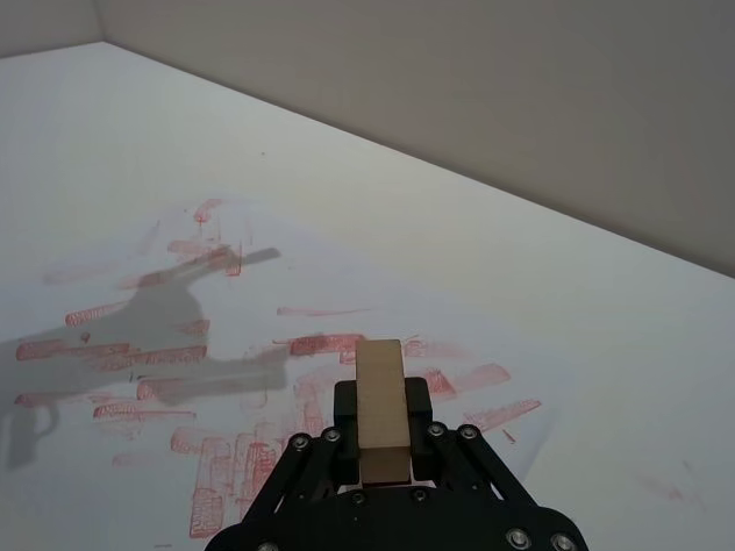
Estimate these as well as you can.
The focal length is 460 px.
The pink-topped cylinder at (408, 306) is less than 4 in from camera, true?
can't see any pink-topped cylinder
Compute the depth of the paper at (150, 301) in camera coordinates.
10.3 in
